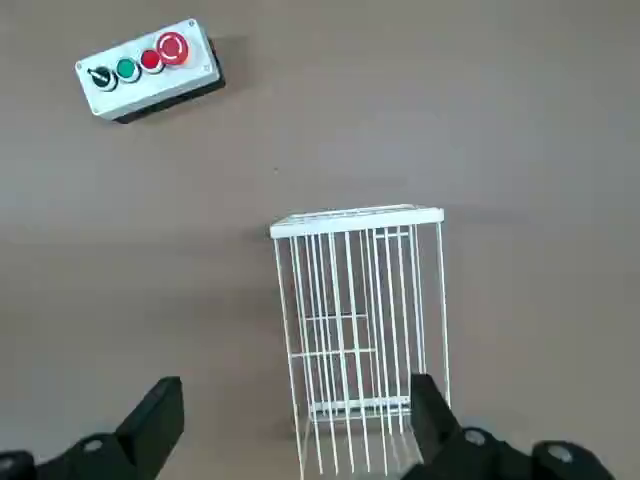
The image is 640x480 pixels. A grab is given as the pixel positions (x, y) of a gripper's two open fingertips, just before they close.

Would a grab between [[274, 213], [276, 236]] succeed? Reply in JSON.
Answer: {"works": false, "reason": "off_balance"}

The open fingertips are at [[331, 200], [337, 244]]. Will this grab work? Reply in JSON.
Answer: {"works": true}

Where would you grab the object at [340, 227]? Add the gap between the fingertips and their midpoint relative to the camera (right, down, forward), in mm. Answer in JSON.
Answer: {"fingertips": [[353, 204], [356, 237]], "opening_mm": 36, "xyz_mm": [37, -23, 417]}

